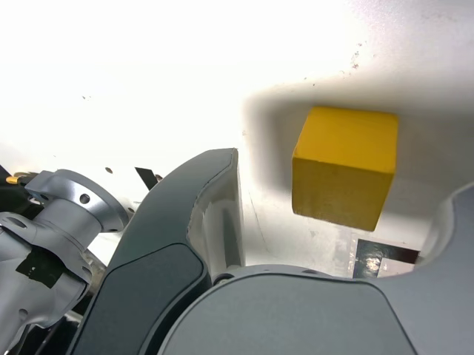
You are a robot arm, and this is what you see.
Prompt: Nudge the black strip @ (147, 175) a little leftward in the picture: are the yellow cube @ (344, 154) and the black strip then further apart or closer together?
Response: further apart

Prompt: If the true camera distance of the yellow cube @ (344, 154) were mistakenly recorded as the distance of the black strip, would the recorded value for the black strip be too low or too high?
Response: too low

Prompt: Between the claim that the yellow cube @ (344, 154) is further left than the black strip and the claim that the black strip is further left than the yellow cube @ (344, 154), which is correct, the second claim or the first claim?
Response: the second claim

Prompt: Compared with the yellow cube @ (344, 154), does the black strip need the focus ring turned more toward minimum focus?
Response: no

